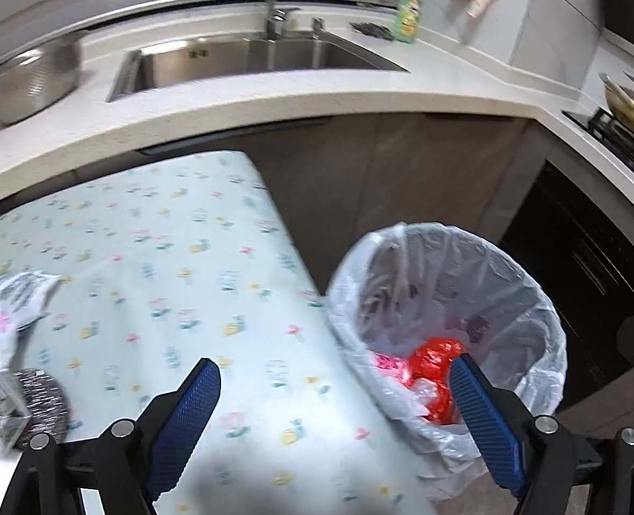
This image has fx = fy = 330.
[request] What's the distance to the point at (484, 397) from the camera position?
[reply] 8.2 cm
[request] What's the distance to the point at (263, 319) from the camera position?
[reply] 26.8 cm
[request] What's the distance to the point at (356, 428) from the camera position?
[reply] 21.2 cm
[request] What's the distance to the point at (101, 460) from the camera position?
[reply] 5.4 cm
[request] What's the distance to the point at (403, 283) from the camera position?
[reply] 42.1 cm
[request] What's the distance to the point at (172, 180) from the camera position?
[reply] 38.6 cm
